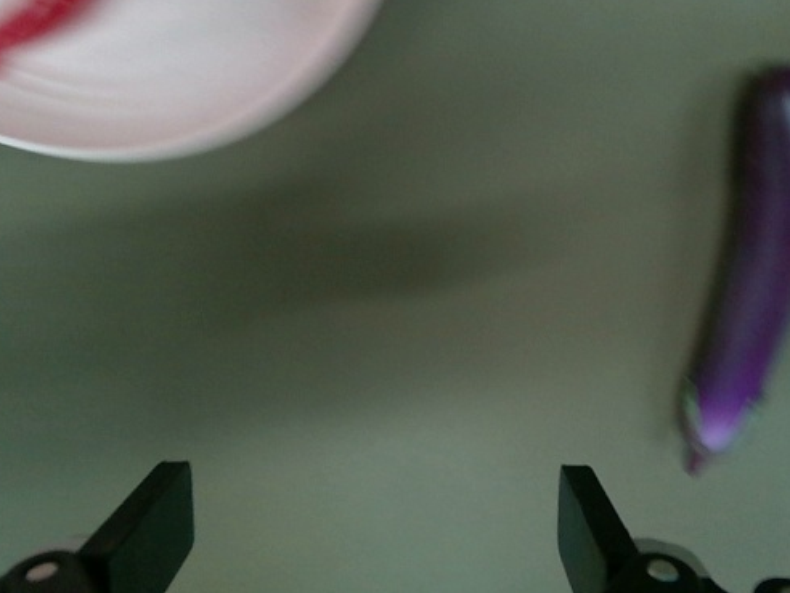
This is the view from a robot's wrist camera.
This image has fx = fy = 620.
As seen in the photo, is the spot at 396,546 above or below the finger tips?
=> below
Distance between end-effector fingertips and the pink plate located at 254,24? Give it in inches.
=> 6.3
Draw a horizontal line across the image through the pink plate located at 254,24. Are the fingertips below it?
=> yes
